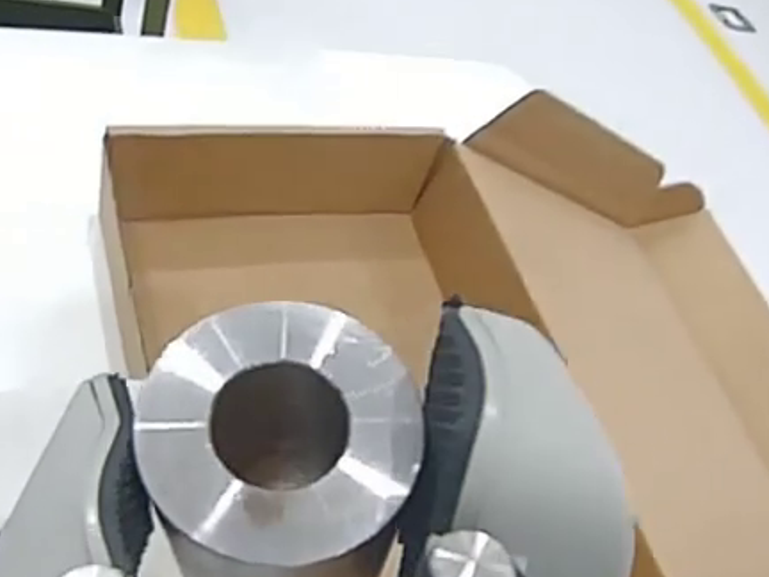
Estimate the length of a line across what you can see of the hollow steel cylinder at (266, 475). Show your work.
True size ≈ 3.7 cm
Edges: (163, 521), (420, 408)
Size in the image = √((420 - 163)² + (521 - 408)²) = 281 px
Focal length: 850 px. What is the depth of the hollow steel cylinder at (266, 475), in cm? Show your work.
Depth = focal length · true size / size in the image = 850 · 3.7 / 281 = 11.2 cm
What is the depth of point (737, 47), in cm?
210.2
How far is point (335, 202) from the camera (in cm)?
53.3
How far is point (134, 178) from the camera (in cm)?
47.8
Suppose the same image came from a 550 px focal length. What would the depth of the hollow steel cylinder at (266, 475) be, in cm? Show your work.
Depth = focal length · true size / size in the image = 550 · 3.7 / 281 = 7.2 cm
